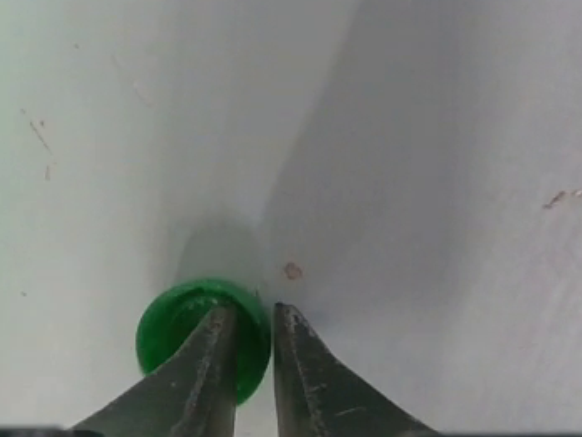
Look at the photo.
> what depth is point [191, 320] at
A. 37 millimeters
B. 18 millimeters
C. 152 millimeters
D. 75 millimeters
C. 152 millimeters
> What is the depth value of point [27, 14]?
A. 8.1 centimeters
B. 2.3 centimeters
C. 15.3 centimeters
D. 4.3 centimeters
C. 15.3 centimeters
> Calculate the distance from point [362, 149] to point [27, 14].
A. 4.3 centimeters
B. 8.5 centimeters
B. 8.5 centimeters
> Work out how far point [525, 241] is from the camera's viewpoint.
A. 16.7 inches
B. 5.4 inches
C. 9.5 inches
B. 5.4 inches
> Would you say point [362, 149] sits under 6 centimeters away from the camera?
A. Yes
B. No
B. No
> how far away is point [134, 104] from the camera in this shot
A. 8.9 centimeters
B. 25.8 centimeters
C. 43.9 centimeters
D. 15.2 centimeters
D. 15.2 centimeters
